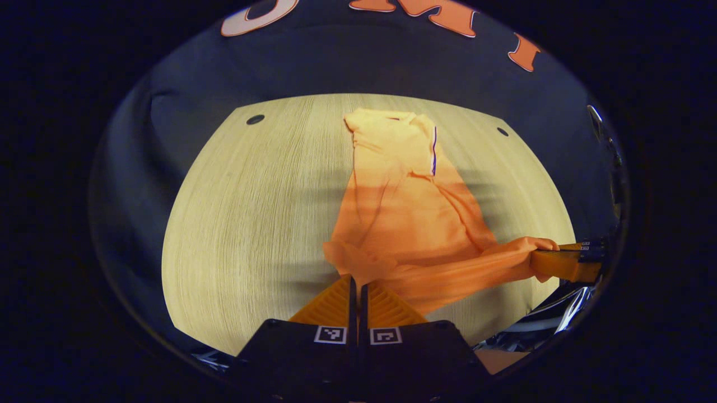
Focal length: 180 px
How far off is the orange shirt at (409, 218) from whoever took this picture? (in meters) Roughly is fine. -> Roughly 0.26 meters from the viewpoint.
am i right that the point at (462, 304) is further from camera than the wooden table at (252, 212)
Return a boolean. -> False
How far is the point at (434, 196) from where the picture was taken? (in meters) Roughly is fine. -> Somewhere near 0.28 meters.
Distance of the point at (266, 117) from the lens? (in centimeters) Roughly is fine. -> I'd estimate 42 centimeters.
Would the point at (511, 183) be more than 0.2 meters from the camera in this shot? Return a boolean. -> True
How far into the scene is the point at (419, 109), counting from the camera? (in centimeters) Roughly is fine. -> Roughly 47 centimeters.
